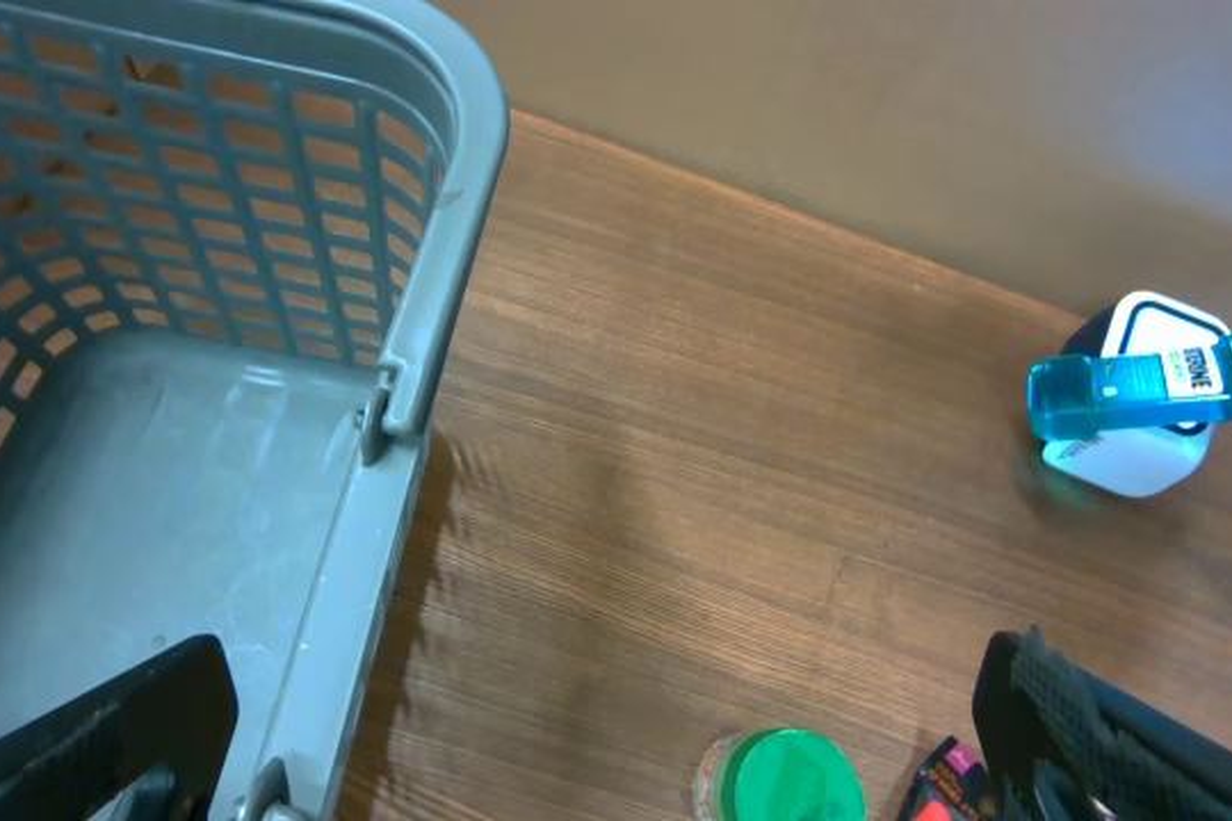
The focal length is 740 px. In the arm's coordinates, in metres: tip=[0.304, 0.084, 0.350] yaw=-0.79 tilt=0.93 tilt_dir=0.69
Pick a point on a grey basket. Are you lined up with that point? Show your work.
Grey basket: at (188, 172)
Where the gripper would land if lowered straight down: (521, 757)
Offset right in the image ≈ -0.172 m
Offset up in the image ≈ 0.233 m
Image right, in the arm's axes = (cos(yaw), sin(yaw)) = (cos(-0.79), sin(-0.79)) = (0.704, -0.710)
Image up, in the arm's axes = (-sin(yaw), cos(yaw)) = (0.710, 0.704)
Move = offset right × image right + offset up × image up = -0.172 × (0.704, -0.710) + 0.233 × (0.710, 0.704) = (0.044, 0.286) m
Goal = tip + move = (0.304, 0.084) + (0.044, 0.286) = (0.348, 0.370) m
Distance to move = √(0.044² + 0.286²) = 0.289 m
Lined up (within 0.02 m)? 0.289 ≥ 0.02, so no
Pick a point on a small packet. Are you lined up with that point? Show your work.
Small packet: at (938, 778)
Where the gripper would land if lowered straight down: (521, 757)
Offset right in the image ≈ 0.248 m
Offset up in the image ≈ -0.009 m
Image right, in the arm's axes = (cos(yaw), sin(yaw)) = (cos(-0.79), sin(-0.79)) = (0.704, -0.710)
Image up, in the arm's axes = (-sin(yaw), cos(yaw)) = (0.710, 0.704)
Move = offset right × image right + offset up × image up = 0.248 × (0.704, -0.710) + (-0.009) × (0.710, 0.704) = (0.168, -0.182) m
Goal = tip + move = (0.304, 0.084) + (0.168, -0.182) = (0.472, -0.098) m
Distance to move = √(0.168² + (-0.182)²) = 0.248 m
Lined up (within 0.02 m)? 0.248 ≥ 0.02, so no
